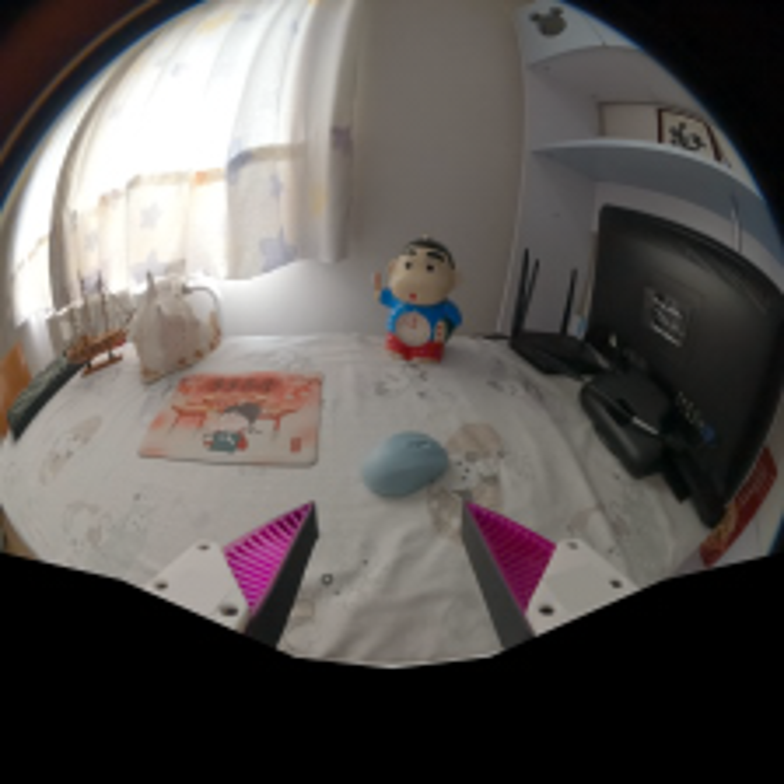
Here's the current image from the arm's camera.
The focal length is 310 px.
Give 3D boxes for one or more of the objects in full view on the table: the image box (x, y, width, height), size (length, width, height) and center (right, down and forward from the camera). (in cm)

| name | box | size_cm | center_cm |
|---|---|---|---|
| blue computer mouse | [360, 430, 88, 67] | [9.0, 5.0, 3.6] | [1.5, 8.0, 32.2] |

